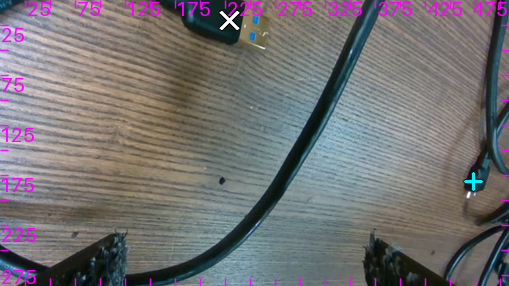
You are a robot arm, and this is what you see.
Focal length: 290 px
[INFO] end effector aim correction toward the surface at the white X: 0.6cm to the left, 6.8cm up
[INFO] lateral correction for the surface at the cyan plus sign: 17.5cm to the right
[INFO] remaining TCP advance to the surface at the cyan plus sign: 12.2cm
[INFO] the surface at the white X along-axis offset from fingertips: 3.6cm
